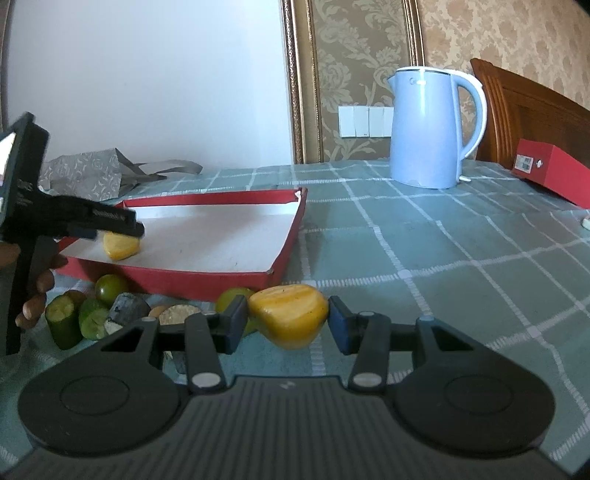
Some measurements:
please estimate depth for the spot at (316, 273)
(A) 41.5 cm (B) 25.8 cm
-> (B) 25.8 cm
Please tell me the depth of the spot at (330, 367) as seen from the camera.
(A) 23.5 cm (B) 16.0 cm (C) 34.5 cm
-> (B) 16.0 cm
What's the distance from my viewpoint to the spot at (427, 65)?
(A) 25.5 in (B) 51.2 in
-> (A) 25.5 in
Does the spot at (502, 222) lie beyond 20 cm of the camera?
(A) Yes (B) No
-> (A) Yes
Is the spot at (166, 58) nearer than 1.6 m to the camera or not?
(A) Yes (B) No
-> (A) Yes
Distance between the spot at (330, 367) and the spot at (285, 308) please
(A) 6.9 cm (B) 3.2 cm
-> (A) 6.9 cm
